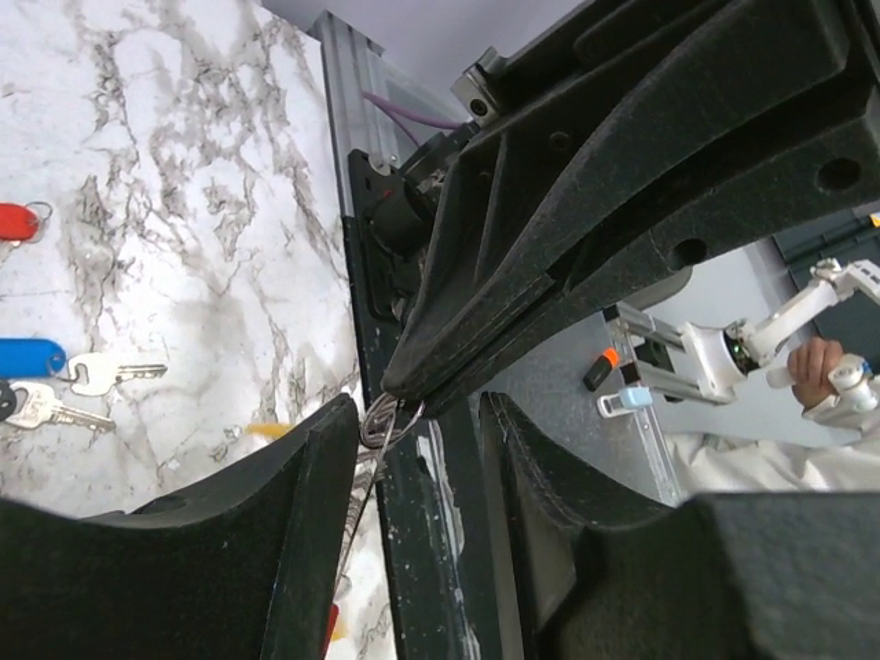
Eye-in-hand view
<question>Where should a highlight box go to cover the red clip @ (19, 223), right or left?</question>
<answer>Left</answer>
<question>To approach the red clip from its side facing toward the gripper, should you come in from the right or left, in the camera's view?</question>
<answer>Right</answer>
